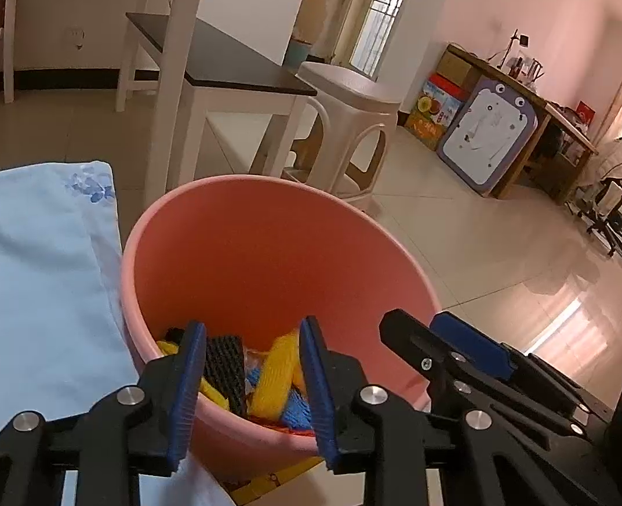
> How far away from the viewer does pixel column 336, row 80 sit? Round it.
91 cm
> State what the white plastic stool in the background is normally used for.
It is normally used for sitting on.
> Estimate the real-world distance between pixel column 502, row 371 and the pink plastic bin @ column 280, row 255. Round it.
22 cm
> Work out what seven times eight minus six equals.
Seven times eight minus six equals 50.
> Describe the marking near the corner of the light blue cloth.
A blue floral design
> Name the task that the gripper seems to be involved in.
Putting items into or taking them out of a bin
> If I'm looking through this camera, how far away is the pink plastic bin @ column 280, row 255? Round it.
33 cm
